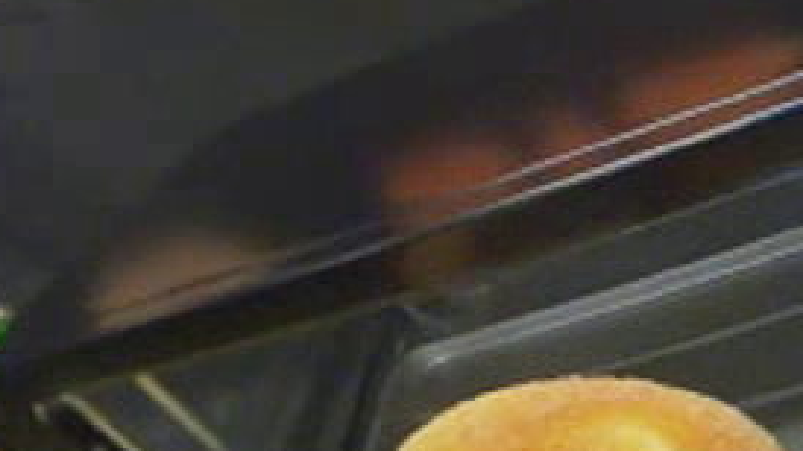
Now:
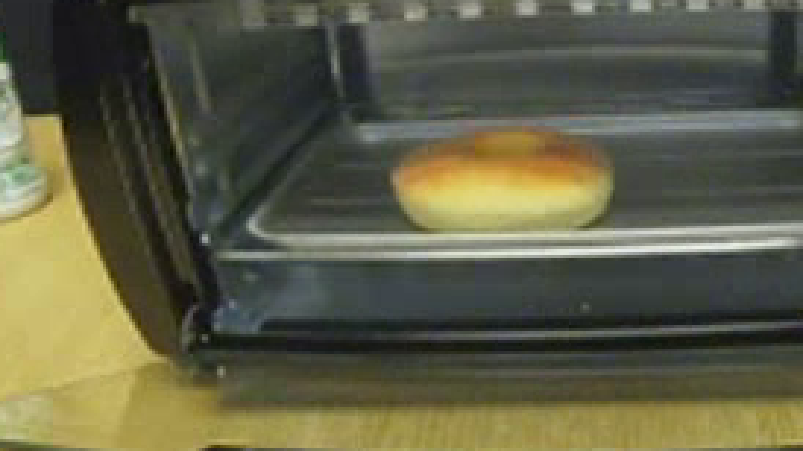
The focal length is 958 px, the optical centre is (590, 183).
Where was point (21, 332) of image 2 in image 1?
out of view
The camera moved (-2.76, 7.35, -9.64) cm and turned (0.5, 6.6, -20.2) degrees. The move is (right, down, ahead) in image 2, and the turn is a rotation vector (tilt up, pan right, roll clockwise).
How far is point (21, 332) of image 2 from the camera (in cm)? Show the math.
Same point in image 1: out of view, so can't triangulate
Depth ≈ 40.4 cm
